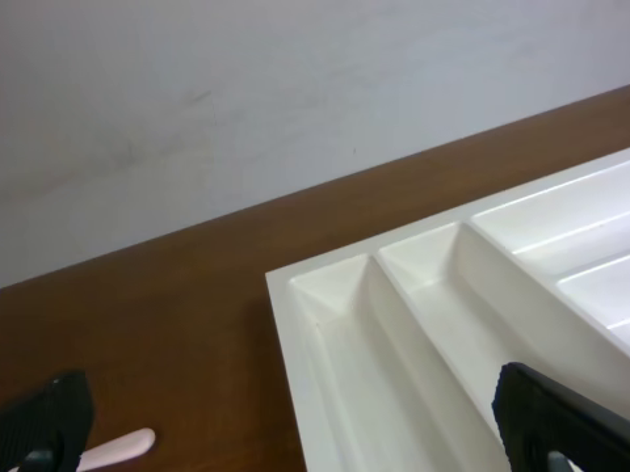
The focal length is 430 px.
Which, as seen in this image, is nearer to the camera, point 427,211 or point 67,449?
point 67,449

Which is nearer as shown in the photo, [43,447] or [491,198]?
[43,447]

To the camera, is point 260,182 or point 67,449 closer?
point 67,449

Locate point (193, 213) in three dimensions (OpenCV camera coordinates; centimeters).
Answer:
(-17.4, -3.3, 60.4)

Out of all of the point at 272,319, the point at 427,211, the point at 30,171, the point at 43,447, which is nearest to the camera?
the point at 43,447

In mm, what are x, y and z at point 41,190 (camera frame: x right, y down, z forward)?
(-367, -61, 552)

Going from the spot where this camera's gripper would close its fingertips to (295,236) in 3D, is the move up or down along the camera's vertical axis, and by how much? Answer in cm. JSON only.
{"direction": "up", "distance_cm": 3.3}

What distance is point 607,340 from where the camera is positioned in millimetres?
234

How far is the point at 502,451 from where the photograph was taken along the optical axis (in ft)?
0.74

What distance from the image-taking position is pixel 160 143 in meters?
0.56

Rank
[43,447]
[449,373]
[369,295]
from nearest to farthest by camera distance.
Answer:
[43,447], [449,373], [369,295]

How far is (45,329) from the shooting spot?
0.47 meters

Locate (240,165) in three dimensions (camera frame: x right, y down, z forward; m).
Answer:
(-0.103, -0.097, 0.588)

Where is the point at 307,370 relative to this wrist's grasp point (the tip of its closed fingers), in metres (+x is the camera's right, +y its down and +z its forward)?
(0.000, 0.051, 0.173)

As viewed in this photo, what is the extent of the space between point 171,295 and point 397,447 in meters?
0.30

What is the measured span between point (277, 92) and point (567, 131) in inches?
14.86

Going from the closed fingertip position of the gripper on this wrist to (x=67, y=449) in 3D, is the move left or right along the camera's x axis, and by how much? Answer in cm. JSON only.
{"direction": "left", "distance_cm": 4.5}

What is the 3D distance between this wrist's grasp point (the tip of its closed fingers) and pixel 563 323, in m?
0.23

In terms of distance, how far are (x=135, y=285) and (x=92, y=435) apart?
0.21 m

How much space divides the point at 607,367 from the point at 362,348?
0.16 meters

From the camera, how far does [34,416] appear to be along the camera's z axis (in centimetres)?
7.3

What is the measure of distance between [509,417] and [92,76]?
57.1 centimetres

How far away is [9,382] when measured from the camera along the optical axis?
40.8 cm

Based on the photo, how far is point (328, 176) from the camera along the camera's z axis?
61.7cm

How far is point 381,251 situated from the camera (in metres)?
0.36

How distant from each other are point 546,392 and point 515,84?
0.63 m

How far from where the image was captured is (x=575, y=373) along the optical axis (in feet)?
0.85
